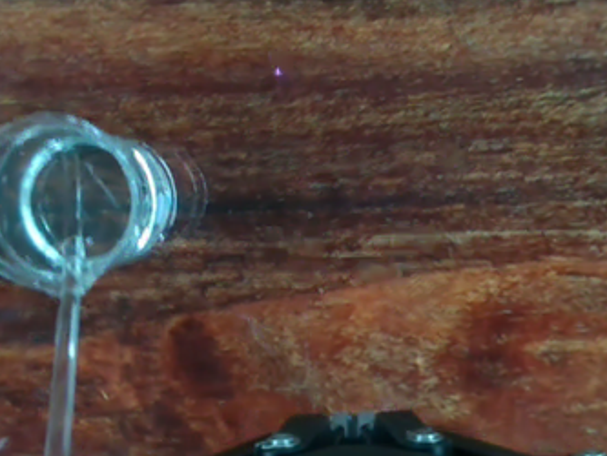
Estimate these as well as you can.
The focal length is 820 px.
### What's the spatial distance between the surface at (x=522, y=59) and the surface at (x=576, y=51)? Measure in millimeters. Reply in plain English.
Roughly 33 millimeters.

### Tell me how far into the scene the surface at (x=522, y=59) sits, measured from the camera. Measure in millimeters. Reply in plain English.
477 millimeters.

### For this image, determine the depth of the surface at (x=576, y=51). Measure in millimeters. Reply in plain English.
The depth is 476 millimeters.

### Need depth of the surface at (x=409, y=221) from the camera. Measure in millimeters. Reply in plain English.
I'd say 485 millimeters.

### How far is the surface at (x=409, y=221) to the surface at (x=447, y=307)? Measure in millimeters. Reply in plain English.
About 56 millimeters.

### From the camera, how far is the surface at (x=90, y=316)? Measure in millimeters. Reply in plain English.
494 millimeters from the camera.

### Compute the depth of the surface at (x=447, y=307) in camera coordinates. Measure in millimeters. Reply in plain English.
487 millimeters, roughly.

